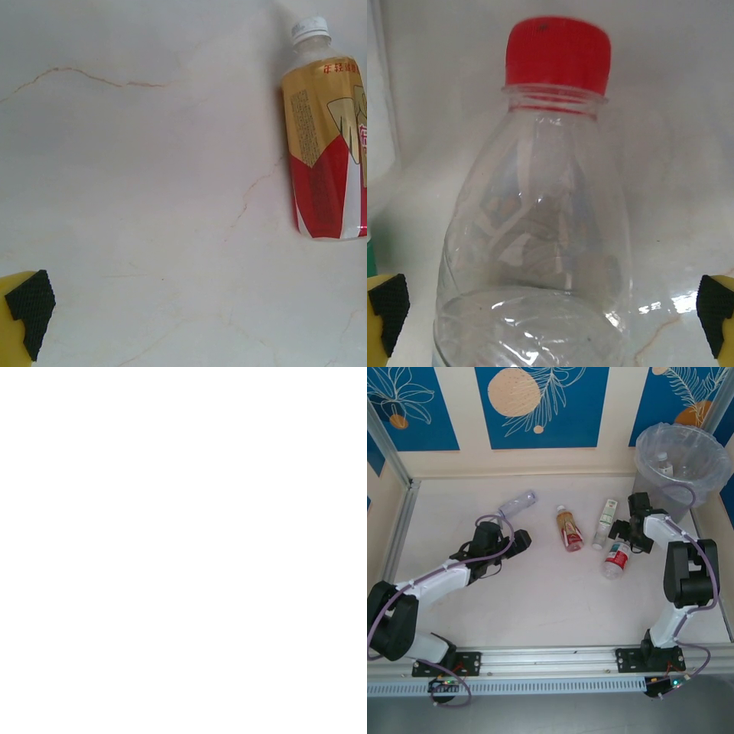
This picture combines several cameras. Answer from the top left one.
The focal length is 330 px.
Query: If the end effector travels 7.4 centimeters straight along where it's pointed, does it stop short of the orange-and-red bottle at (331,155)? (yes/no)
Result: yes
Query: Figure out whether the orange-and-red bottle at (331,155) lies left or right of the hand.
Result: right
